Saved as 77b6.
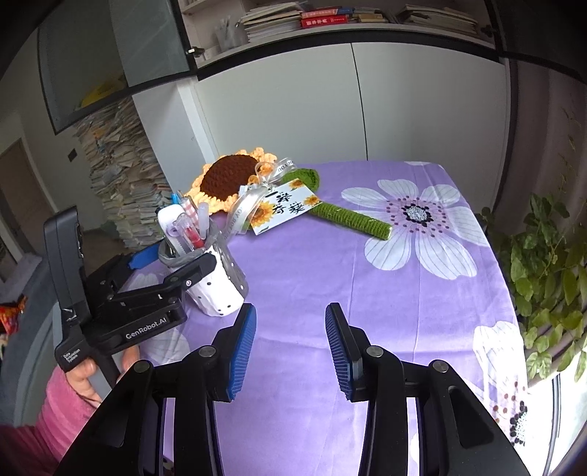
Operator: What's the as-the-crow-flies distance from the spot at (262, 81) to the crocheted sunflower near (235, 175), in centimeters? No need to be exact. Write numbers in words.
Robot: forty centimetres
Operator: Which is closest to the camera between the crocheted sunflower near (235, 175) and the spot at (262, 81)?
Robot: the crocheted sunflower near (235, 175)
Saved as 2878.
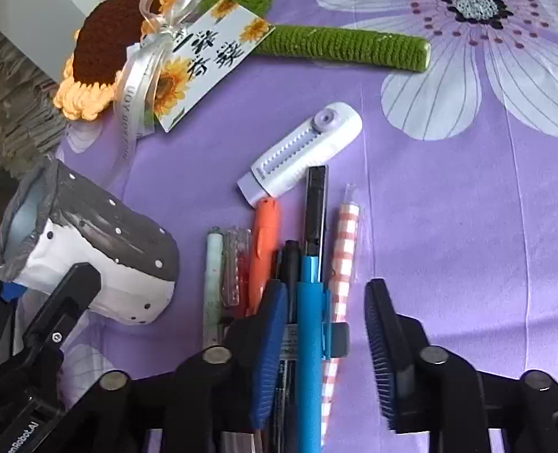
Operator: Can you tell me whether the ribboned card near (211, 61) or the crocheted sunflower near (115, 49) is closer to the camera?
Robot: the ribboned card
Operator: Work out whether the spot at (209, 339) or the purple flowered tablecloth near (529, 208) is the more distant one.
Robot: the spot at (209, 339)
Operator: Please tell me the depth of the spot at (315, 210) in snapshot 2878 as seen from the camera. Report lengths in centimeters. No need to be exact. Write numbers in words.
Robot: eighteen centimetres
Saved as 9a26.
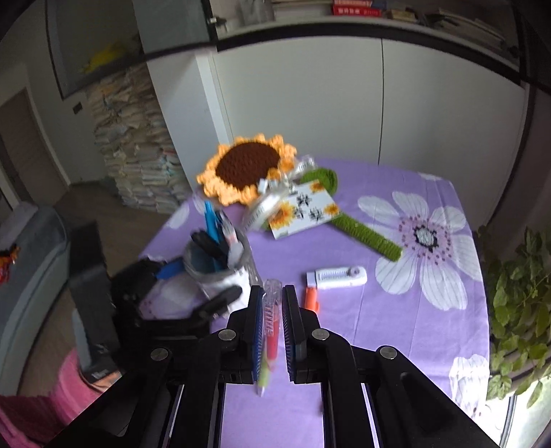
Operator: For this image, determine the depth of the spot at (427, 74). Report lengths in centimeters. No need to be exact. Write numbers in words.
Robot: forty centimetres
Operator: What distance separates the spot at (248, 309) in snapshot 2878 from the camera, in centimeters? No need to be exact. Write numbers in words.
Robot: seventeen centimetres
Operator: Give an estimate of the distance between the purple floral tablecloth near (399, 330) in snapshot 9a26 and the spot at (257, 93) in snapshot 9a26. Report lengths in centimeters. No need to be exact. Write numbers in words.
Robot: seventy-one centimetres
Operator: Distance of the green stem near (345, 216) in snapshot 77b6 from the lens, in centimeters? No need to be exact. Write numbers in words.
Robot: thirty-one centimetres
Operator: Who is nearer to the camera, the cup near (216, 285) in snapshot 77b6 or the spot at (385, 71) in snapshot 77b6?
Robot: the cup near (216, 285) in snapshot 77b6
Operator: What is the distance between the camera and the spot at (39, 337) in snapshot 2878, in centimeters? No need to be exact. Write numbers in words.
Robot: thirteen centimetres
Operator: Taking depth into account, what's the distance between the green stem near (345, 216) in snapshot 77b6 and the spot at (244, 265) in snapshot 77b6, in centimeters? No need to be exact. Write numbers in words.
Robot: sixteen centimetres
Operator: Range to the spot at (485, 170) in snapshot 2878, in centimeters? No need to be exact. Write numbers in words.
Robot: fifteen centimetres
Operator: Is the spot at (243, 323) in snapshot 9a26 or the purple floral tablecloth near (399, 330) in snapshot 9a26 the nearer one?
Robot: the spot at (243, 323) in snapshot 9a26
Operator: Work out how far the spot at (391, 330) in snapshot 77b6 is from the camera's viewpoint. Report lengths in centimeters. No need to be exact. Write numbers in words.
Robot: twenty centimetres
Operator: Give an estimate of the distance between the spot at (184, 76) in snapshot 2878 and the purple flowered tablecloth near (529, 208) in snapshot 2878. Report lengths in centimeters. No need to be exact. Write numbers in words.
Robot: twenty-five centimetres
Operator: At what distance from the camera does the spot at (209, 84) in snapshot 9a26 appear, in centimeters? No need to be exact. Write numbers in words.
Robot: sixty-one centimetres
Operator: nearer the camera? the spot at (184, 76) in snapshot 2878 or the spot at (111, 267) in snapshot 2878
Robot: the spot at (111, 267) in snapshot 2878
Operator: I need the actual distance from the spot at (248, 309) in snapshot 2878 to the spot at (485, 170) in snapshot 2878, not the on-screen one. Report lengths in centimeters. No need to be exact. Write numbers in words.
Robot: fourteen centimetres
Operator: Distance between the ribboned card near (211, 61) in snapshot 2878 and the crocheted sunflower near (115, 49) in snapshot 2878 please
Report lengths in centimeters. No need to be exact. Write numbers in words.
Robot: thirteen centimetres
